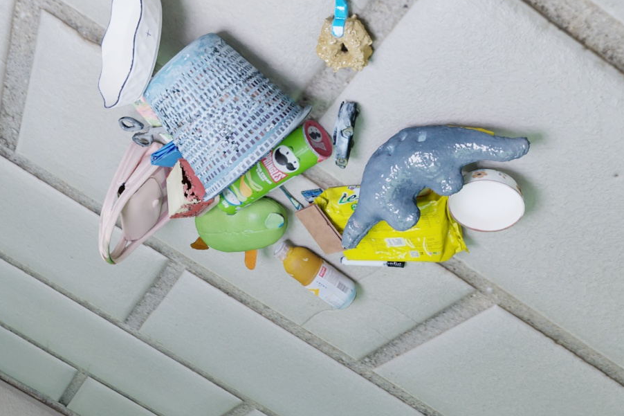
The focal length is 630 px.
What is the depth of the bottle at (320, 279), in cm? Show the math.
Opposite edges: (275, 246), (353, 301)
Actual size ≈ 19.6 cm
Size in pixels = √((353 - 275)² + (301 - 246)²) = 95 px
Depth = focal length · actual size / size in pixels = 630 · 19.6 / 95 = 130.0 cm
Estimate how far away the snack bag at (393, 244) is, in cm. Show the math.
Opposite edges: (314, 199), (467, 249)
Actual size ≈ 28.5 cm
Size in pixels = √((467 - 314)² + (249 - 199)²) = 161 px
Depth = focal length · actual size / size in pixels = 630 · 28.5 / 161 = 111.5 cm
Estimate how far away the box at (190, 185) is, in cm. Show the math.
Opposite edges: (184, 158), (184, 217)
Actual size ≈ 10.6 cm
Size in pixels = 217 - 158 = 59 px
Depth = focal length · actual size / size in pixels = 630 · 10.6 / 59 = 113.2 cm
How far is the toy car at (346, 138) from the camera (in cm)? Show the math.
Opposite edges: (351, 101), (337, 166)
Actual size ≈ 10.8 cm
Size in pixels = √((351 - 337)² + (166 - 101)²) = 66 px
Depth = focal length · actual size / size in pixels = 630 · 10.8 / 66 = 103.1 cm
